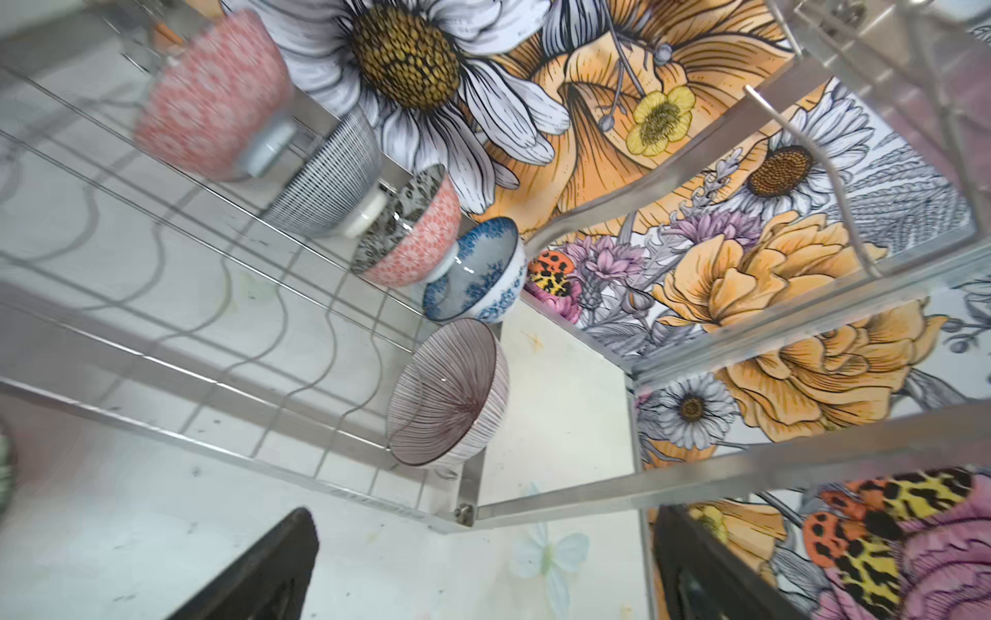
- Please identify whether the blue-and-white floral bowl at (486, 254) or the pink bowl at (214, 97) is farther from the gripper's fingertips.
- the blue-and-white floral bowl
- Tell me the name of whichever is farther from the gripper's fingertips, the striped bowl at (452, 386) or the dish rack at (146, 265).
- the dish rack
